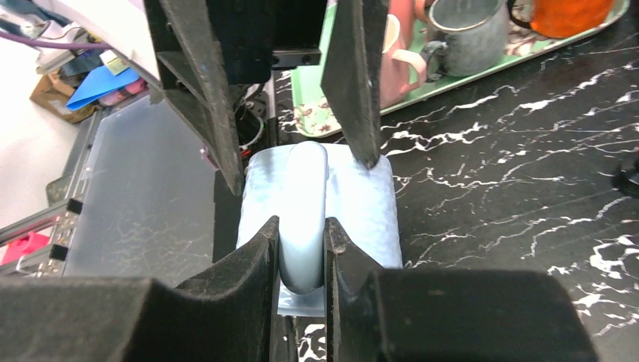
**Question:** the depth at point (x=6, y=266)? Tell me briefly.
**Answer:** The estimated depth of point (x=6, y=266) from the camera is 0.713 metres.

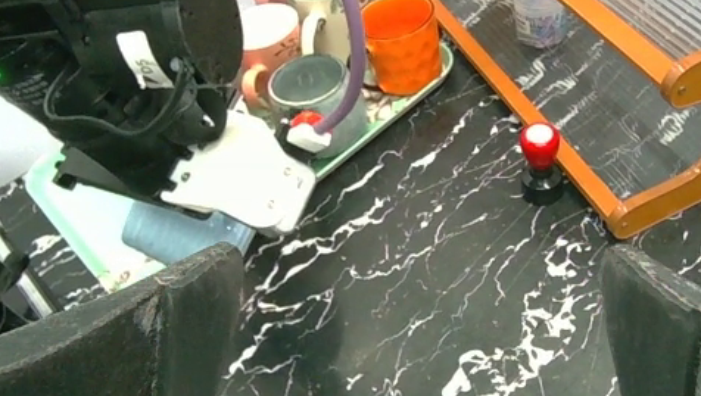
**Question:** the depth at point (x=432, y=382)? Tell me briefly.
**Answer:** The estimated depth of point (x=432, y=382) from the camera is 0.505 metres.

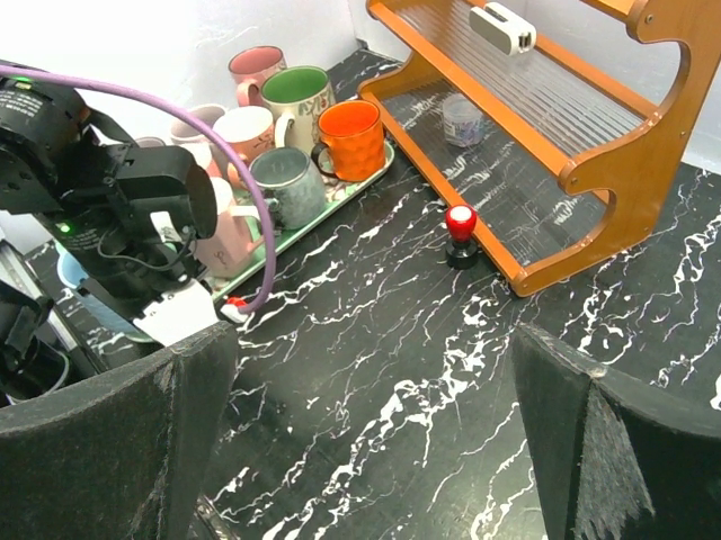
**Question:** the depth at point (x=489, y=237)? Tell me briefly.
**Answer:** The estimated depth of point (x=489, y=237) from the camera is 0.575 metres.

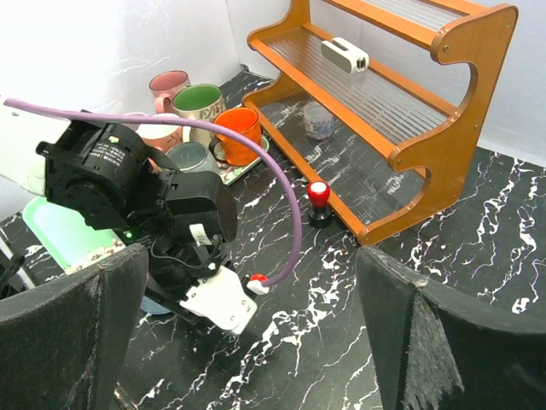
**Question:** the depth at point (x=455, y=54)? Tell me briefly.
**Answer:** The estimated depth of point (x=455, y=54) from the camera is 0.395 metres.

